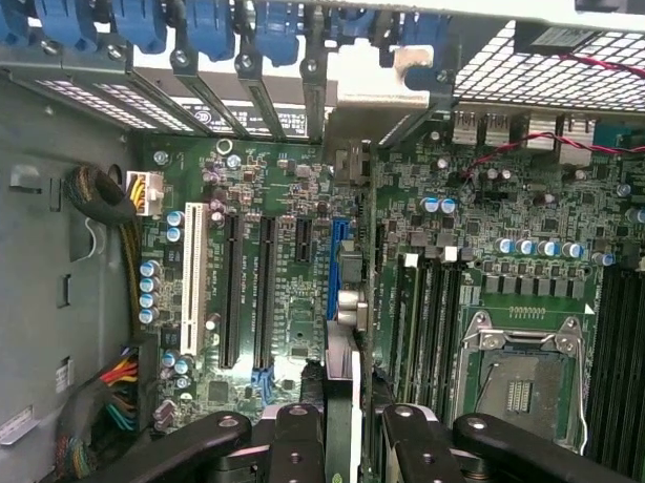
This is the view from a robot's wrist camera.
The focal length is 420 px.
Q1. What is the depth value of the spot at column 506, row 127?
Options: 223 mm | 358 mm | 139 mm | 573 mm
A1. 223 mm

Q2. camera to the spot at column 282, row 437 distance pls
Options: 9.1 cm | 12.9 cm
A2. 9.1 cm

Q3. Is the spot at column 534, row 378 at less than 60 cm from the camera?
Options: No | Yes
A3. Yes

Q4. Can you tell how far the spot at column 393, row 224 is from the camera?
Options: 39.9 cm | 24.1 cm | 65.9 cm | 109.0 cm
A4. 24.1 cm

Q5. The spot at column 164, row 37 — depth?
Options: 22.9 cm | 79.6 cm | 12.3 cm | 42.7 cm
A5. 12.3 cm

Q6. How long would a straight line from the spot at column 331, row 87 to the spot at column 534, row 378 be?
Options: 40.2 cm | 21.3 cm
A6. 21.3 cm

